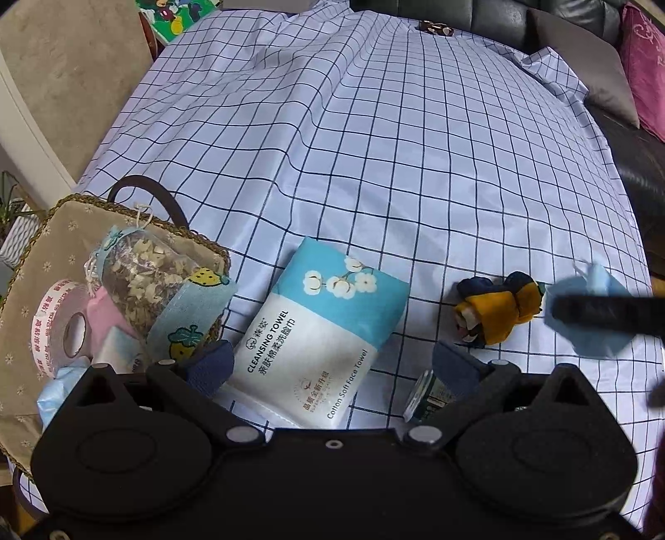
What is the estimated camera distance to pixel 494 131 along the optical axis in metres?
0.392

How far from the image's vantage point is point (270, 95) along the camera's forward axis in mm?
367

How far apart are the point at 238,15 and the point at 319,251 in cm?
60.9

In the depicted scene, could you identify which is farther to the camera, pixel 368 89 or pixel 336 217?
pixel 368 89

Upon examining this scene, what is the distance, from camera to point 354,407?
0.866 feet

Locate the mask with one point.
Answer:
(593,344)

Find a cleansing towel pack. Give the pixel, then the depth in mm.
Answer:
(324,332), 234 mm

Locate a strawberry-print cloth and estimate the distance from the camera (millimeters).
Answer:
(195, 315), 182 millimeters

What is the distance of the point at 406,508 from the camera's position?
0.131 feet

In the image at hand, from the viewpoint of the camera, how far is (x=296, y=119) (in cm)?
33.5

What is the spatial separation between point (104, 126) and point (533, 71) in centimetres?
103.3

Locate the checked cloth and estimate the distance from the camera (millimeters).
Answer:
(374, 145), 367 millimeters

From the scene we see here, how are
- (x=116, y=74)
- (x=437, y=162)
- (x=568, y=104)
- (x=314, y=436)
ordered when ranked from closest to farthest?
(x=314, y=436) < (x=437, y=162) < (x=116, y=74) < (x=568, y=104)

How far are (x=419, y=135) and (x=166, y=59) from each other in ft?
1.870

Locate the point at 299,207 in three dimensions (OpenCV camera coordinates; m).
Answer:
(-0.040, -0.069, 0.331)

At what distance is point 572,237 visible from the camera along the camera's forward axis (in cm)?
31.2

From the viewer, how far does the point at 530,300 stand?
9.94 inches

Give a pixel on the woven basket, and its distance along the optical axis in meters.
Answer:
(195,239), 0.224 meters

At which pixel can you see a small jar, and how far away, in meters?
(428, 396), 0.224 meters

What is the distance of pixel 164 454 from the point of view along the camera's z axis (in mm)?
48

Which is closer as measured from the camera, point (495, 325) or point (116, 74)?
point (495, 325)

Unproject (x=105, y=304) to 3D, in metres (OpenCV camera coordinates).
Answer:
(-0.195, 0.029, 0.210)

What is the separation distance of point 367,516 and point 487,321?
25.1 cm
